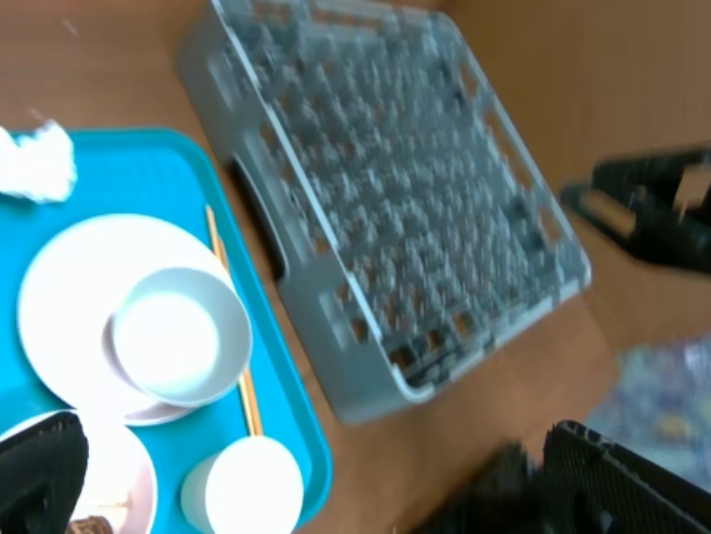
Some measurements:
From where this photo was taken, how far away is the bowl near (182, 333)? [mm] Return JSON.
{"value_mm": 447}

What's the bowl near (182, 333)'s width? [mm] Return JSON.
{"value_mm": 120}

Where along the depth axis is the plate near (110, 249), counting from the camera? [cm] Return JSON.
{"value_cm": 43.1}

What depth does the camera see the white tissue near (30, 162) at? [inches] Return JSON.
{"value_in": 15.7}

